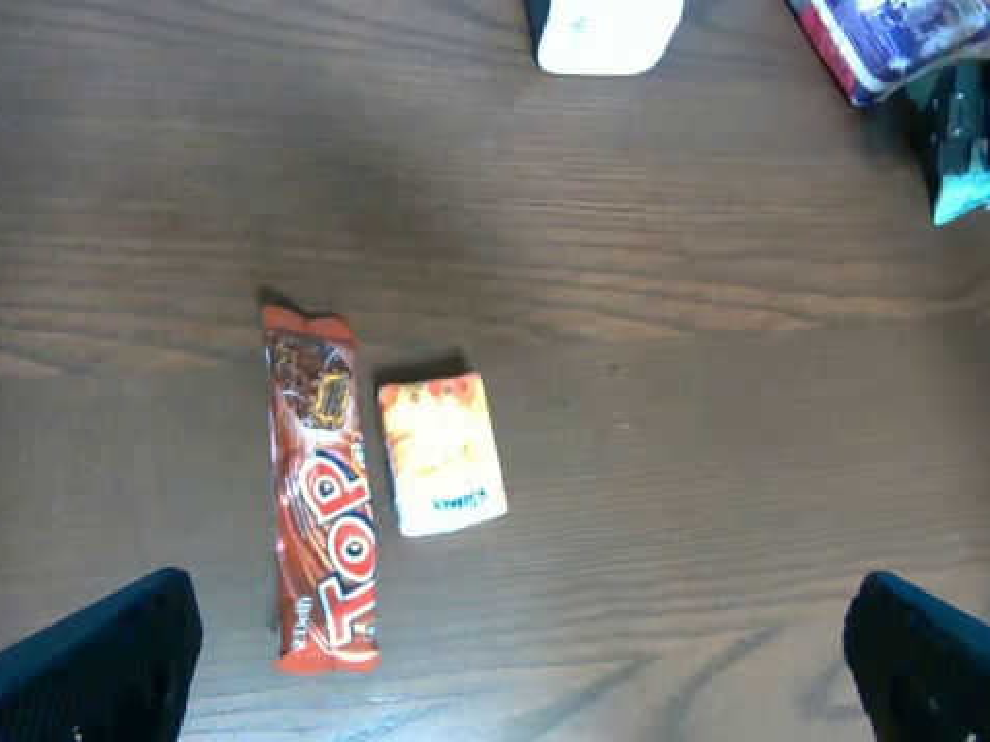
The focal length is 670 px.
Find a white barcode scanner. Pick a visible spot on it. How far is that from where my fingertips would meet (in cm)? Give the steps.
Where the fingertips would meet: pixel (513, 609), depth ≈ 9.5 cm
White barcode scanner: pixel (599, 38), depth ≈ 42.2 cm
Ahead = object depth − fingertip depth = 42.2 − 9.5 = 32.7 cm
Right of the fingertips ≈ 5.1 cm
Down from the fingertips ≈ -24.5 cm
Total distance = √(ahead² + right² + down²) = √(32.7² + 5.1² + (-24.5)²) = 41.2 cm
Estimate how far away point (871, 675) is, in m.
0.090
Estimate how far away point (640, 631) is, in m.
0.369
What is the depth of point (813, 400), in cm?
43.7
